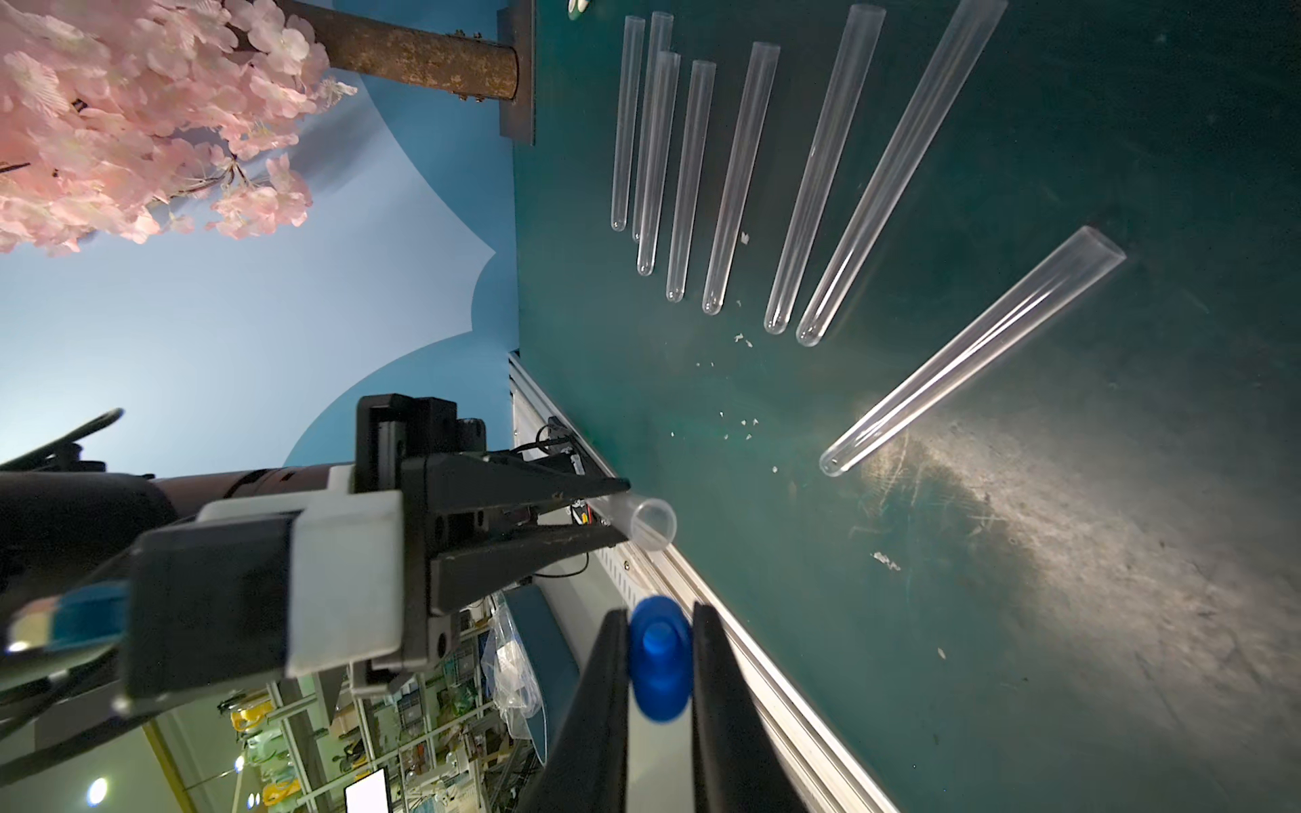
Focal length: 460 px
**Please report the distance between the lens and the bright-blue stopper. Roughly is fine.**
0.08 m.

**Looking at the picture, what's the actual width of the bright-blue stopper? Roughly is fine.**
0.01 m.

